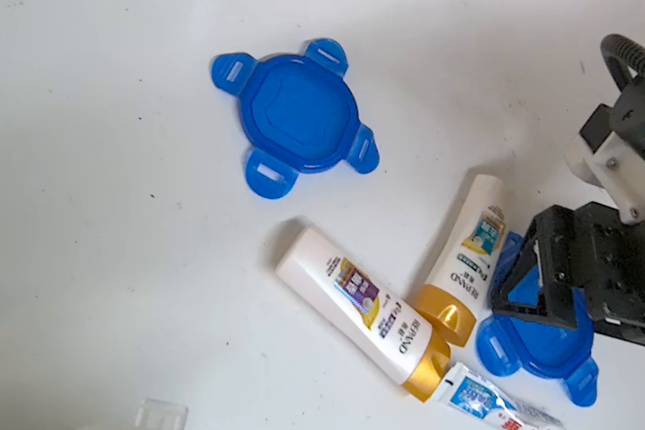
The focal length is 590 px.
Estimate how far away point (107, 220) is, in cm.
33.2
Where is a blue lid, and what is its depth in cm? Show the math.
Pixel: (300, 117)
Edges: (244, 131), (352, 94)
Span in the image = √((352 - 244)² + (131 - 94)²) = 114 px
Real span ≈ 8.3 cm
Depth = focal length · real span / span in the image = 590 · 8.3 / 114 = 43.0 cm
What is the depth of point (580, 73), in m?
0.557
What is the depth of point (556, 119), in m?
0.519
